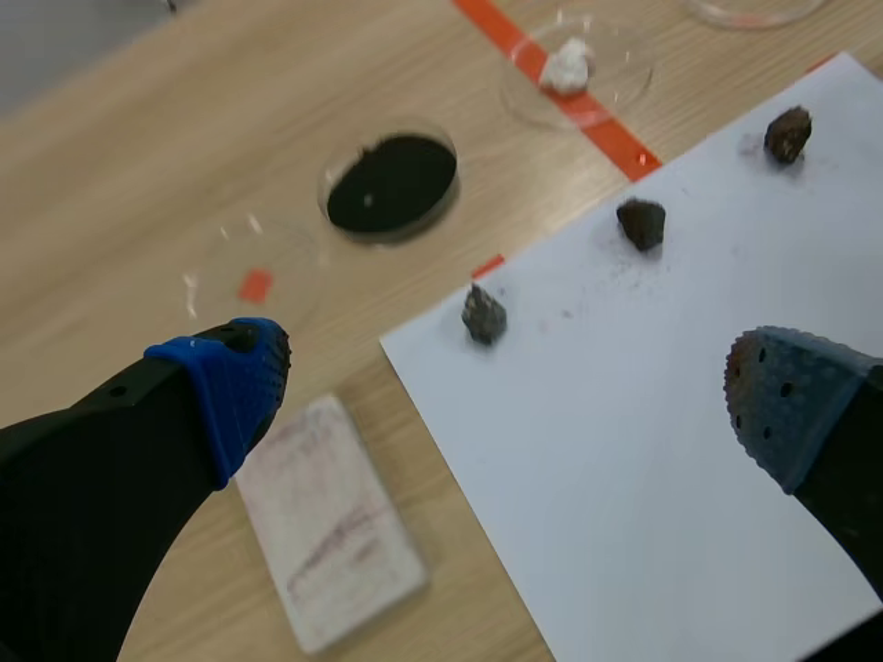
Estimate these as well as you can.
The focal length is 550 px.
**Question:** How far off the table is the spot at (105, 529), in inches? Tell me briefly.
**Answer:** The spot at (105, 529) is 7.5 inches above the table.

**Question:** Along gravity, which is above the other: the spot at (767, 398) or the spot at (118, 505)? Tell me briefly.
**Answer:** The one that's higher is the spot at (118, 505).

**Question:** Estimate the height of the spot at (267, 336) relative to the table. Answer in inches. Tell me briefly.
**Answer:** Measured up from the table, the spot at (267, 336) is at 6.5 inches.

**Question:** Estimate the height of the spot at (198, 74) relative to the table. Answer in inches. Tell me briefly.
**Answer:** Measured up from the table, the spot at (198, 74) is at 0.0 inches.

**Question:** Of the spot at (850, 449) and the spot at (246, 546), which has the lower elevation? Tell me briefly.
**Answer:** The one that's lower is the spot at (246, 546).

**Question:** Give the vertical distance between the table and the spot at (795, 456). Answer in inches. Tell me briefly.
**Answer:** Relative to the table, the height of the spot at (795, 456) is 6.1 inches.

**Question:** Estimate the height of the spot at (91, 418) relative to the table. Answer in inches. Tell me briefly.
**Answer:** Relative to the table, the height of the spot at (91, 418) is 7.8 inches.

